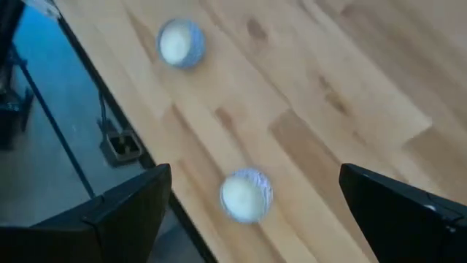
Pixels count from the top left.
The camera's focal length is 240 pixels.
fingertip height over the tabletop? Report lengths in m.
0.181
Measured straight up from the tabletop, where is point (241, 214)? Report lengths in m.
0.031
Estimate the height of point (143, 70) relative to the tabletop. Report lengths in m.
0.000
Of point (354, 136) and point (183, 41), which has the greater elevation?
point (183, 41)
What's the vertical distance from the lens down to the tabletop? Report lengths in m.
0.282
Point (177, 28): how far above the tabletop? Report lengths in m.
0.031
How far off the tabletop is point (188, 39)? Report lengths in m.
0.032
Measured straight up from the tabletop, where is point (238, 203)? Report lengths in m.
0.030
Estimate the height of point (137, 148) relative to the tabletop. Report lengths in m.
0.017
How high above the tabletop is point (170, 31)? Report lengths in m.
0.031
